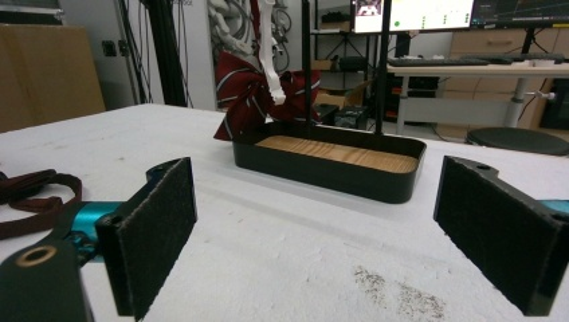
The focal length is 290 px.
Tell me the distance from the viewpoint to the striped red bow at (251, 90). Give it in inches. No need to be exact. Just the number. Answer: 14
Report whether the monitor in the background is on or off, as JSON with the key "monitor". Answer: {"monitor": "on"}
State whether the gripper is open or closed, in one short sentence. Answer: The gripper is open.
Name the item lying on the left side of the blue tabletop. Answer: The tabletop is white; a dark brown strap lies there.
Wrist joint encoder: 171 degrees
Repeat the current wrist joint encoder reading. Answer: 171 degrees
